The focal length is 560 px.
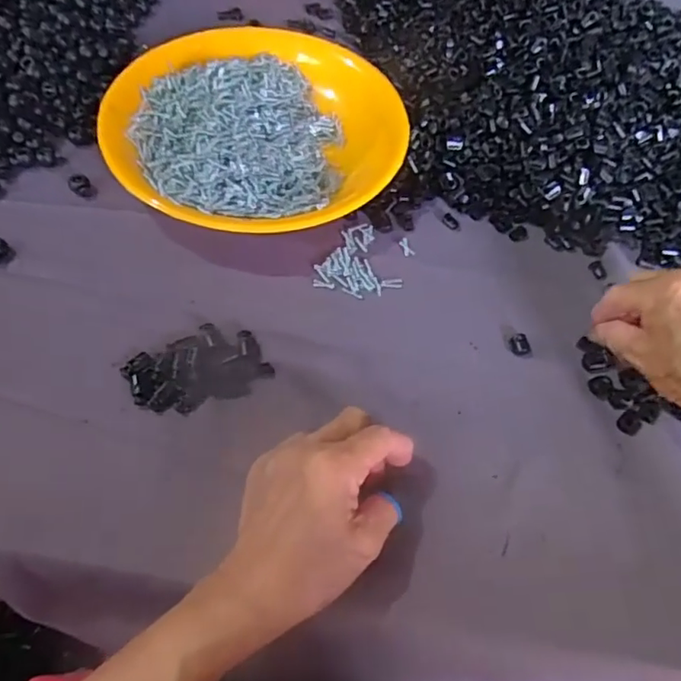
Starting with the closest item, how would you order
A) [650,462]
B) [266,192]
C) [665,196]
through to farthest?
1. [650,462]
2. [266,192]
3. [665,196]

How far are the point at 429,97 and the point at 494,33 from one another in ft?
0.32

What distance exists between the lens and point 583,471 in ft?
1.24

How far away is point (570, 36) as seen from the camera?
517 millimetres

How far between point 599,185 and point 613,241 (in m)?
0.05

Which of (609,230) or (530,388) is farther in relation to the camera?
(609,230)

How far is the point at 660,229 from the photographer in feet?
1.56

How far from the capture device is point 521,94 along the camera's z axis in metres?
0.50

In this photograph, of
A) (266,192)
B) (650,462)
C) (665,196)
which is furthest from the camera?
(665,196)

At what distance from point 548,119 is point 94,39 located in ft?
1.40

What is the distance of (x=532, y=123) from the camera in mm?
477

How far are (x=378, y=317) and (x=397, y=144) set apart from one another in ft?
0.51

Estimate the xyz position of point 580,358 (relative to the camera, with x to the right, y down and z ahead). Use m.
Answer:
(0.173, 0.013, 0.407)

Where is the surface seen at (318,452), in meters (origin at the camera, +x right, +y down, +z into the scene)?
(-0.012, 0.059, 0.295)

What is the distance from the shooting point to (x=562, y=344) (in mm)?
414

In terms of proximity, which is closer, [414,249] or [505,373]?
[505,373]

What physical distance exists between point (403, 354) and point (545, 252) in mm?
160

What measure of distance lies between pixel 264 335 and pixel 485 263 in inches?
7.46

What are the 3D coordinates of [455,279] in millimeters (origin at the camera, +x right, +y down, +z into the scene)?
(91, -48, 444)

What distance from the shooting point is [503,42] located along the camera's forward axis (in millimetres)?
530

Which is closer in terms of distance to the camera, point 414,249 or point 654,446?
point 654,446

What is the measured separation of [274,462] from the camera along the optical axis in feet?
1.01

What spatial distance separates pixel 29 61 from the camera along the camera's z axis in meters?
0.49
